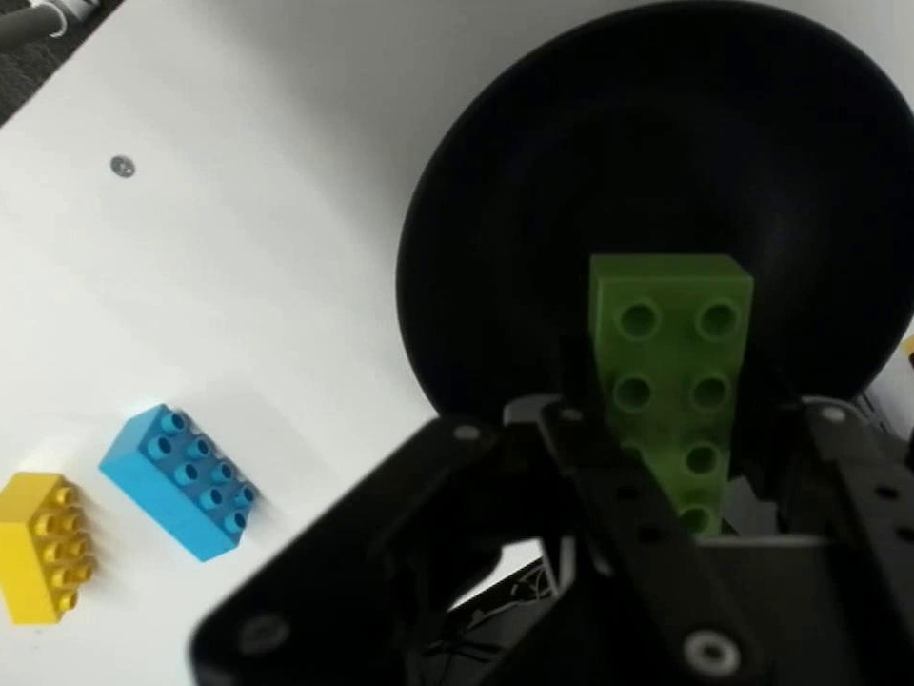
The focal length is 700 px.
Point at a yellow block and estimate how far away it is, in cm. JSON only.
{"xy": [34, 536], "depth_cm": 29.4}
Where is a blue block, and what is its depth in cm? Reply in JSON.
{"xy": [166, 465], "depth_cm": 28.4}
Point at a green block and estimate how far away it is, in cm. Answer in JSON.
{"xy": [668, 298], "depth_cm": 15.3}
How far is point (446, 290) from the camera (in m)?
0.237
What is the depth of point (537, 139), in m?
0.240
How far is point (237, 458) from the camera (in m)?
0.319
